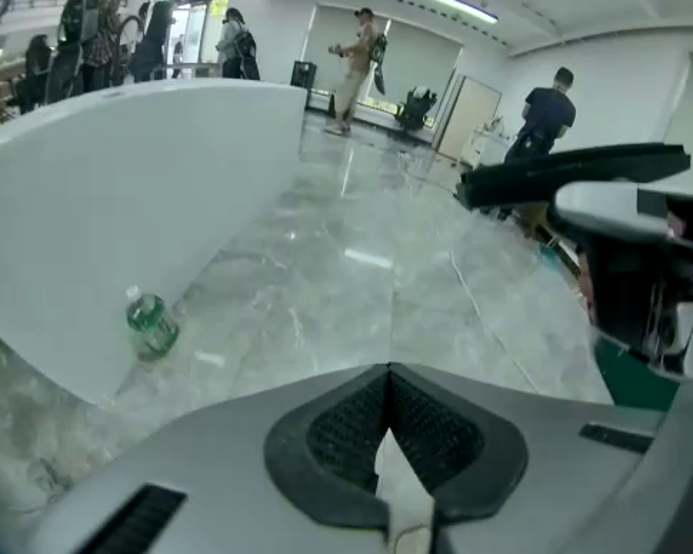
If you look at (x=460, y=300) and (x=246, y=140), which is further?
(x=460, y=300)

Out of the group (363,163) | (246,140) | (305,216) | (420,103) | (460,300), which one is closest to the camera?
(246,140)

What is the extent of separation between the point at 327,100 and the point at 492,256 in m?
4.923

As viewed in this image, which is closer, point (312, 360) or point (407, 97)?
point (312, 360)

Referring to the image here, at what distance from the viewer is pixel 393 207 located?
1.400 m

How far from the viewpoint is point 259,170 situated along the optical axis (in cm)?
88.2

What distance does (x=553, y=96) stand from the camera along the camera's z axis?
3.013 feet

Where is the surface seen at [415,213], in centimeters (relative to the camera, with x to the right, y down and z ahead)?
(47.6, -45.0, 142.1)

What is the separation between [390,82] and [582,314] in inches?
215.54

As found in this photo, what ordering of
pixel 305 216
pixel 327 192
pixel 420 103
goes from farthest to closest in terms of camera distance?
pixel 420 103 → pixel 327 192 → pixel 305 216

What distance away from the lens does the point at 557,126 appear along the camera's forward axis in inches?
39.80

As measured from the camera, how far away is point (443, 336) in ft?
2.427

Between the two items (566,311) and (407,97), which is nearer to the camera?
(566,311)

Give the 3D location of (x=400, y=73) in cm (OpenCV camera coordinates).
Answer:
(100.5, -451.2, 349.4)

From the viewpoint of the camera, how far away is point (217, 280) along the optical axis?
2.386ft

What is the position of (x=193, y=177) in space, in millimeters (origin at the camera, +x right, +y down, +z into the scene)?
(-448, -269, 536)

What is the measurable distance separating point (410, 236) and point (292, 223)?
651 mm

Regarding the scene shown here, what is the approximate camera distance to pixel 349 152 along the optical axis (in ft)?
7.186

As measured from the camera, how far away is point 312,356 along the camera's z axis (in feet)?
2.039

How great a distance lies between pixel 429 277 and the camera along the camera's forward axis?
0.957 meters

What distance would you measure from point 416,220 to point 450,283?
0.569m

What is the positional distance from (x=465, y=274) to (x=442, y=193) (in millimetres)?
1246

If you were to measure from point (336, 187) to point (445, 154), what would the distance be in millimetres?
3992
